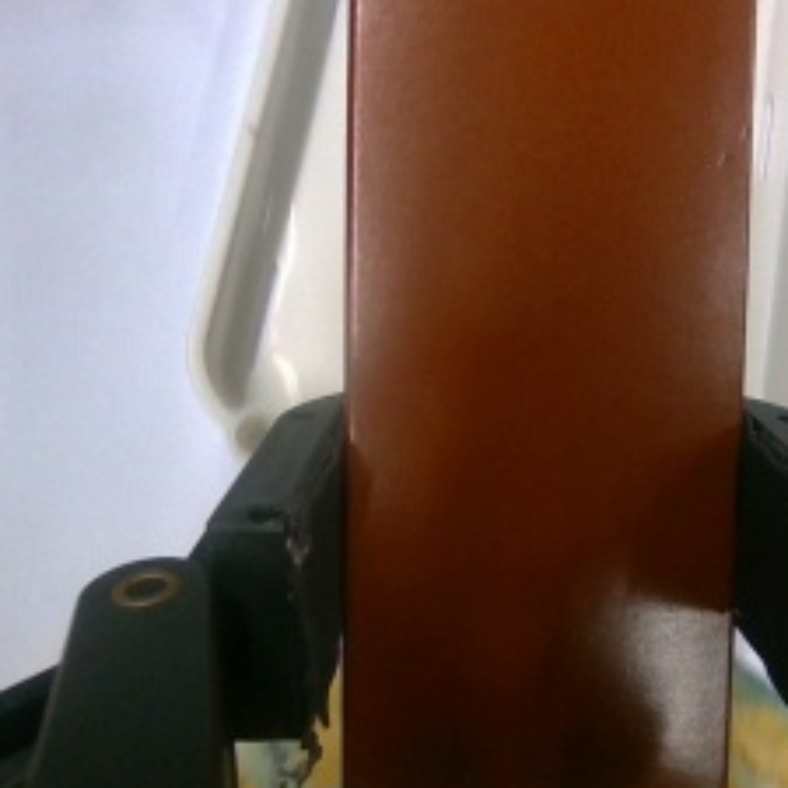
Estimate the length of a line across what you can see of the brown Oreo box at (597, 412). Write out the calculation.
True size ≈ 4.2 cm
Endpoints: (347, 411), (739, 414)
Size in the image = √((739 - 347)² + (414 - 411)²) = 392 px
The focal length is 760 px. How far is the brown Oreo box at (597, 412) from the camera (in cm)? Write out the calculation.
Depth = focal length · true size / size in the image = 760 · 4.2 / 392 = 8.1 cm
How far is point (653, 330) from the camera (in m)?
0.081
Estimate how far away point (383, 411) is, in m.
0.080
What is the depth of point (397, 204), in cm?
8.2
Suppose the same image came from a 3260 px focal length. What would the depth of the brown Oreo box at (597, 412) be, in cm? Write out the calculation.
Depth = focal length · true size / size in the image = 3260 · 4.2 / 392 = 34.9 cm
